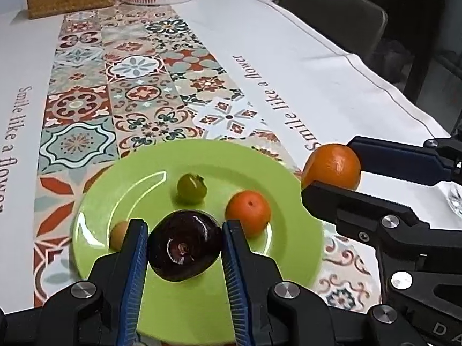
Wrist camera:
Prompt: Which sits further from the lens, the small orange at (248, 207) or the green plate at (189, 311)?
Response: the small orange

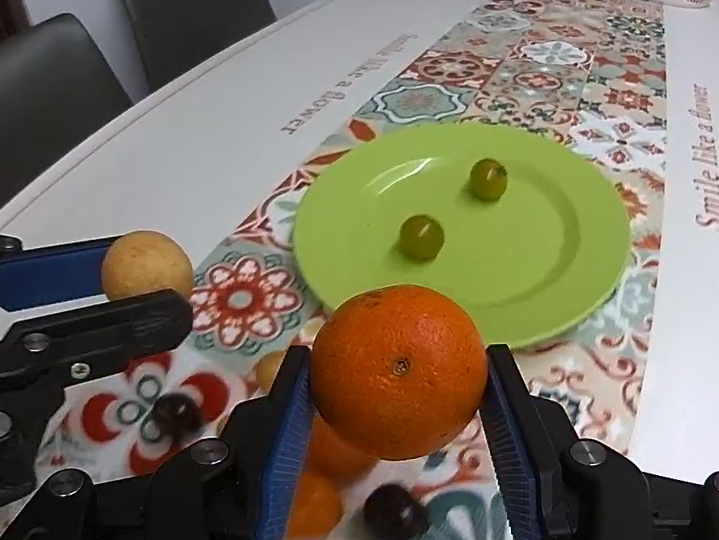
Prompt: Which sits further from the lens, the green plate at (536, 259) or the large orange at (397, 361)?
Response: the green plate

